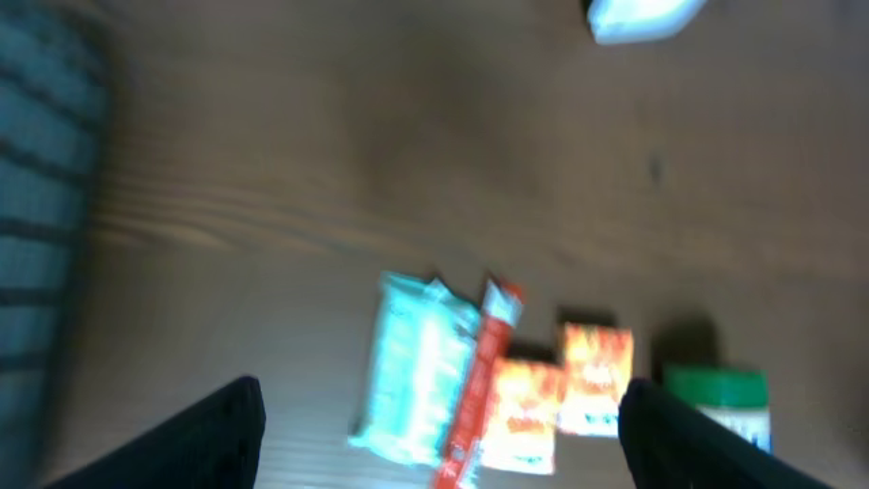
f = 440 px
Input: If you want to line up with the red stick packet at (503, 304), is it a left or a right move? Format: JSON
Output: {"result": "right"}
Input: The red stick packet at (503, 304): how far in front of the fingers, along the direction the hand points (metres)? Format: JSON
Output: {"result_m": 0.210}
